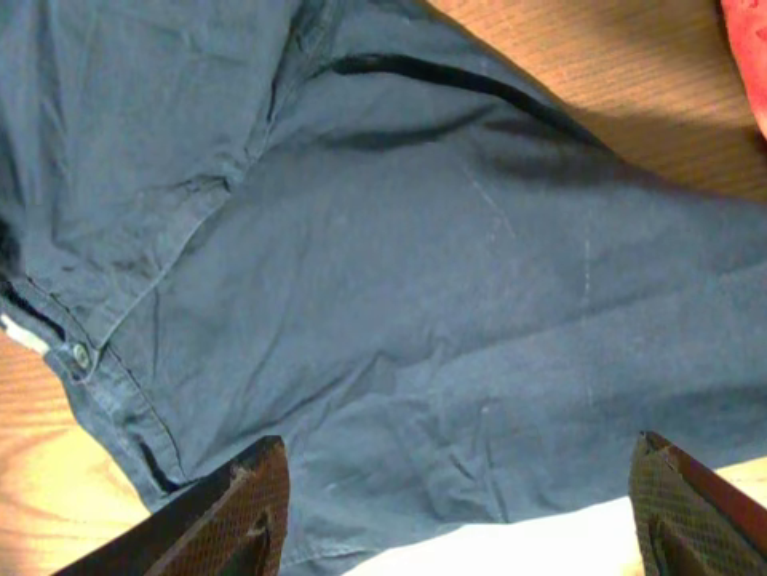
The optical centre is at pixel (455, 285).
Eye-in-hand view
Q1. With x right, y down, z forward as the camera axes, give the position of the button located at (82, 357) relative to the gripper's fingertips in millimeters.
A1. [-256, 14, 258]

